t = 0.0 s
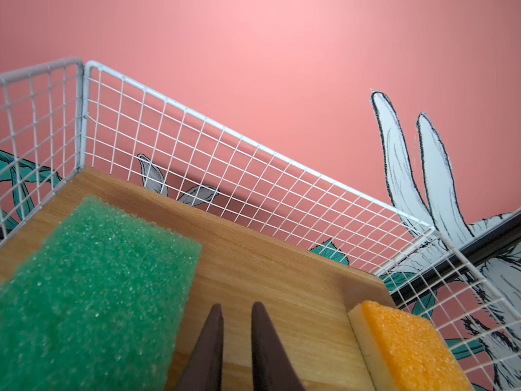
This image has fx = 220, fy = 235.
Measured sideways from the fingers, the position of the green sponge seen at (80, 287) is 6.0 centimetres to the left.
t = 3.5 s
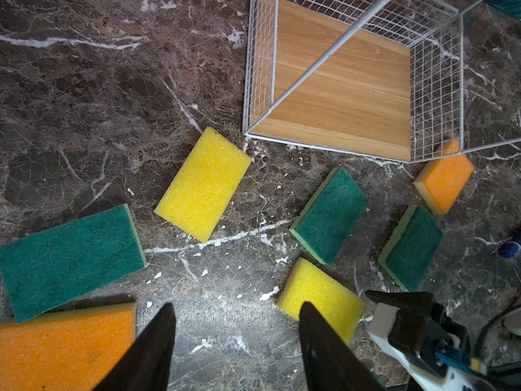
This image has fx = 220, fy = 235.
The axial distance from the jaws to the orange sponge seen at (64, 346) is 6.6 centimetres.
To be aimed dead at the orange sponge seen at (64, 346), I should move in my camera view down.
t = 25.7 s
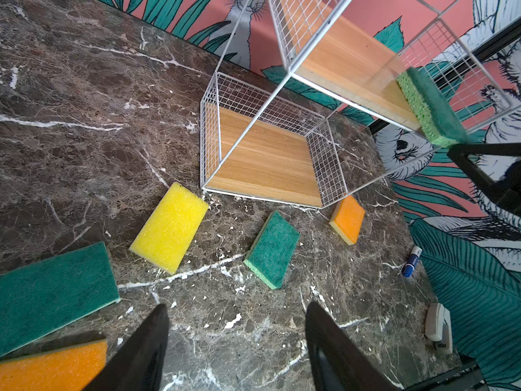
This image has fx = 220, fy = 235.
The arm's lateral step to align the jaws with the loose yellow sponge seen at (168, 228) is 9.3 centimetres to the left.
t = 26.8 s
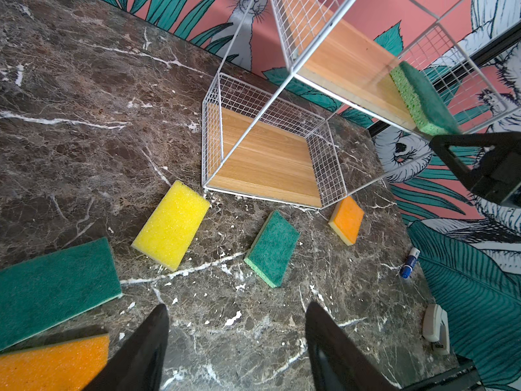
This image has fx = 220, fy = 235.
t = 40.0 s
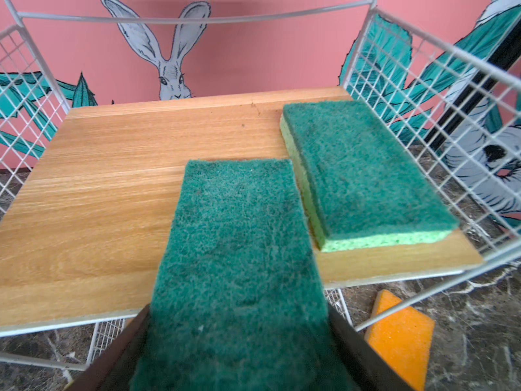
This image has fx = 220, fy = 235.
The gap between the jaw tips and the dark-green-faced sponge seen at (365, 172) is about 10.9 centimetres.
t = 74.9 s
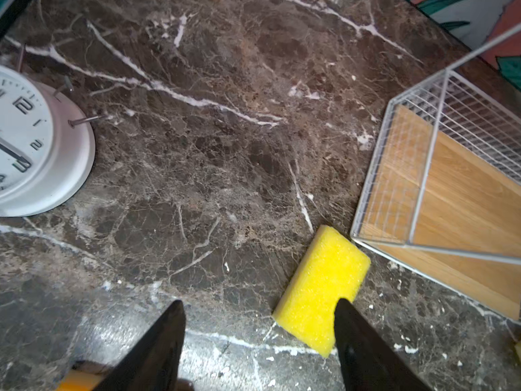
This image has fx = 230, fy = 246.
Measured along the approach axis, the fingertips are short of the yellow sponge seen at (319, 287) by 11.5 centimetres.
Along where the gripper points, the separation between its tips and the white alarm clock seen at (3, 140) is 11.1 centimetres.
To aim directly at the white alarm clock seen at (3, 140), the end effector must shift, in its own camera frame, up.
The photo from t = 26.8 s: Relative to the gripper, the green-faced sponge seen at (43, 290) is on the left.
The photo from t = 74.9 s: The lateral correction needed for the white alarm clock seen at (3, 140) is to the left.
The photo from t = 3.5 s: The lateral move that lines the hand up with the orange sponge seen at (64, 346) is 16.2 centimetres to the left.
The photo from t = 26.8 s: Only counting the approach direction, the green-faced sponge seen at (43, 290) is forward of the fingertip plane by 10.4 centimetres.
